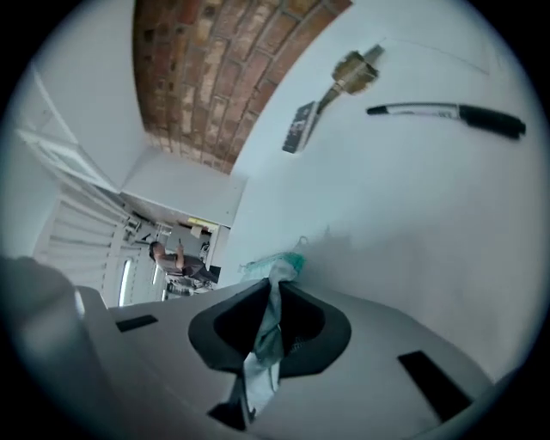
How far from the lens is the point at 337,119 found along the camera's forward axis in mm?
144

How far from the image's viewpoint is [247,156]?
0.443 metres

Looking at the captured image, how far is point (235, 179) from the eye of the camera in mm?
583

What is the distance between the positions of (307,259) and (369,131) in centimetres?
14.7

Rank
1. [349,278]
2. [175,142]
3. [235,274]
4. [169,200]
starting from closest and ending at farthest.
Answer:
1. [349,278]
2. [235,274]
3. [169,200]
4. [175,142]

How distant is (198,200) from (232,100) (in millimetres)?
390

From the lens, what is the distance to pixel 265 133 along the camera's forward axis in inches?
13.46

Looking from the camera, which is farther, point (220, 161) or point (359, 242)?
point (220, 161)

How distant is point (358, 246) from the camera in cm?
8.8

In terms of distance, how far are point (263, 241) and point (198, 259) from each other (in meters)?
1.731

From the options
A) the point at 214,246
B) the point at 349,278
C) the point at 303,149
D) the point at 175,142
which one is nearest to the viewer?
the point at 349,278

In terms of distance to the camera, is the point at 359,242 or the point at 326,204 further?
the point at 326,204

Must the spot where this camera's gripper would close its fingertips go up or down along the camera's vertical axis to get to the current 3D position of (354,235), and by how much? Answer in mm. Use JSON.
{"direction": "up", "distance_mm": 37}

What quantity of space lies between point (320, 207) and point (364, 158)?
0.066 m

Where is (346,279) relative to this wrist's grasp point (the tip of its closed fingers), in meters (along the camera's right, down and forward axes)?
(0.063, -0.004, -0.019)

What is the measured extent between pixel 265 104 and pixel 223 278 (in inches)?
23.69

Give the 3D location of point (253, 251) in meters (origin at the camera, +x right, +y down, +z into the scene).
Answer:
(-0.042, 0.071, 0.257)

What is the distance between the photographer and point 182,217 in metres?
1.801

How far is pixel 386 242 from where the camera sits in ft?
0.233

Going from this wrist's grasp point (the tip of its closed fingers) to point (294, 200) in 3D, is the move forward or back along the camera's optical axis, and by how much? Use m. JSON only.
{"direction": "forward", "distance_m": 0.077}

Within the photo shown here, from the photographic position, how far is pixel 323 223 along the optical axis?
12.5 cm

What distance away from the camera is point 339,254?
0.329 feet

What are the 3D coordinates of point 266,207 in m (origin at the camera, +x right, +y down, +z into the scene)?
(-0.016, -0.018, 0.266)

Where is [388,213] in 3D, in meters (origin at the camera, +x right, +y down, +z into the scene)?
(0.081, -0.002, 0.074)

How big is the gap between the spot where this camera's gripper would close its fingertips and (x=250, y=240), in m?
0.192

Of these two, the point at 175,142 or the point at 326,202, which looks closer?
the point at 326,202

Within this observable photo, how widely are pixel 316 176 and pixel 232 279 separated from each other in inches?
13.09
